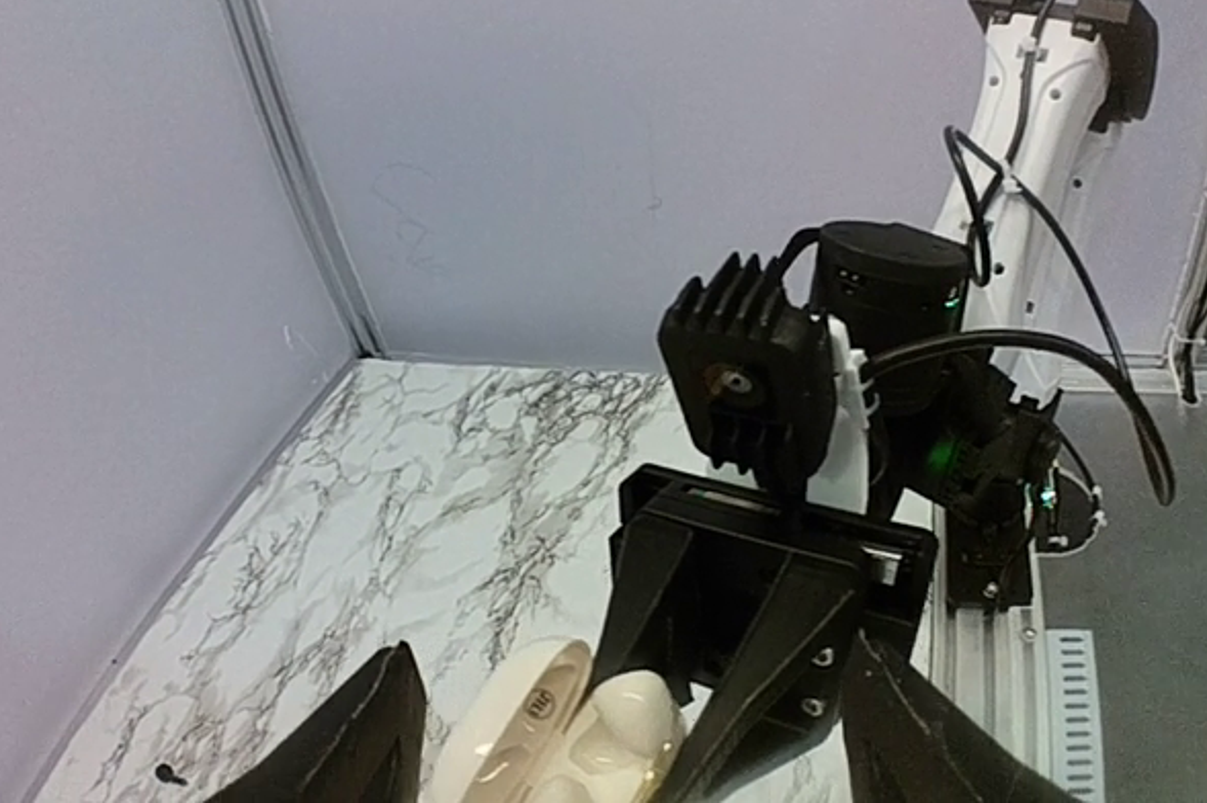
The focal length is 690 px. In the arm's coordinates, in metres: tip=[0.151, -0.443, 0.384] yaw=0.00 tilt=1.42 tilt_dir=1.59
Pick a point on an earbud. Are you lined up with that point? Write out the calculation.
Earbud: at (634, 705)
Spot straight below the gripper: (673, 790)
Offset right in the picture ≈ -0.005 m
Offset up in the picture ≈ 0.014 m
Picture right, in the arm's axes = (cos(yaw), sin(yaw)) = (cos(0.00), sin(0.00)) = (1.000, 0.000)
Picture up, in the arm's axes = (-sin(yaw), cos(yaw)) = (0.000, 1.000)
Move = offset right × picture right + offset up × picture up = -0.005 × (1.000, 0.000) + 0.014 × (0.000, 1.000) = (-0.005, 0.014) m
Goal = tip + move = (0.151, -0.443) + (-0.005, 0.014) = (0.146, -0.429) m
Distance to move = √((-0.005)² + 0.014²) = 0.015 m
Lined up (within 0.02 m)? 0.015 < 0.02, so yes
